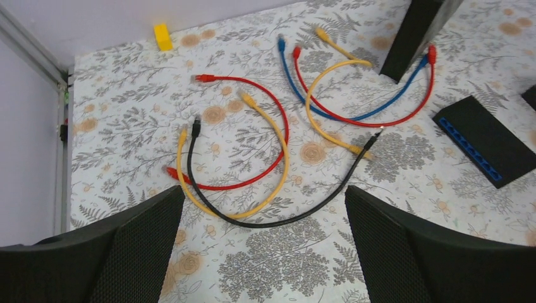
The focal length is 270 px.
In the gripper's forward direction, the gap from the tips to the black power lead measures 23.8 cm.
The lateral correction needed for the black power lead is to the left.
